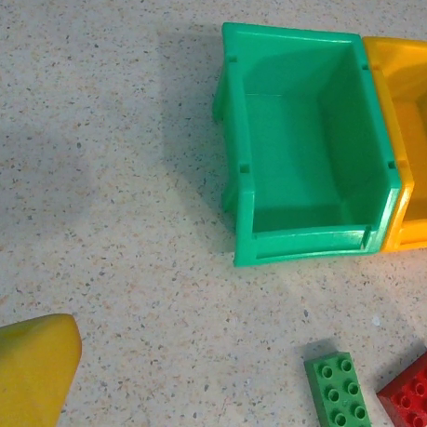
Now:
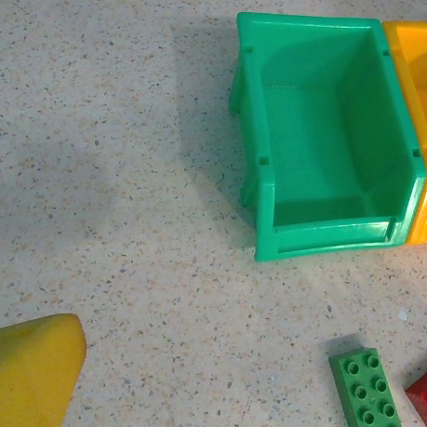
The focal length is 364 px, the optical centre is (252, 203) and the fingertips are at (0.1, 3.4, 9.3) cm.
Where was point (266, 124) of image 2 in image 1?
[248, 133]
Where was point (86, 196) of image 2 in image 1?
[67, 198]
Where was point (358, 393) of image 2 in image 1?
[331, 396]
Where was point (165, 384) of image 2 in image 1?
[141, 387]
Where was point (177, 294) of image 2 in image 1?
[156, 298]
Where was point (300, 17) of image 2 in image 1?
[284, 29]
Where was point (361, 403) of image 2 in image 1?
[334, 405]
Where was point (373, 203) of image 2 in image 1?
[350, 211]
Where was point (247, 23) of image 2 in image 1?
[232, 33]
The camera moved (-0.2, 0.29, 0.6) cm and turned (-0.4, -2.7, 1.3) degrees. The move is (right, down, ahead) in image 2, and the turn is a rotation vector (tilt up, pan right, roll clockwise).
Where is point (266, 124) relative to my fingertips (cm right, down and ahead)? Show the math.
In image 1: (248, 133)
Lens distortion: small
With the camera's turn undone = (248, 133) rotated by (0.4, 2.7, -1.3) degrees = (264, 130)
Disparity in y = 130 - 124 = 6 px, too small to triangulate
Estimated depth ≈ 24.5 cm
Right of the camera = (x - centre x) * depth / focal length = (266 - 252) * 24.5 / 364 = 0.9 cm
Down from the camera = (y - centre y) * depth / focal length = (124 - 203) * 24.5 / 364 = -5.3 cm
Offset = (right, down, depth) - fingertips = (0.9, -5.3, 24.5) - (0.1, 3.4, 9.3) = (0.8, -8.7, 15.2) cm
Between the fingers? no
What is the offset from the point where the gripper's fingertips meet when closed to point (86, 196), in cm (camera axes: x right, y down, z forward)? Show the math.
In image 1: (67, 198)
Lens distortion: small
With the camera's turn undone = (67, 198) rotated by (0.4, 2.7, -1.3) degrees = (88, 200)
Disparity in y = 200 - 196 = 4 px, too small to triangulate
Estimated depth ≈ 28.4 cm
Right of the camera ≈ -13.1 cm
Down from the camera ≈ -0.5 cm
Offset = (right, down, depth) - fingertips = (-13.1, -0.5, 28.4) - (0.1, 3.4, 9.3) = (-13.2, -3.9, 19.1) cm
Between the fingers? no
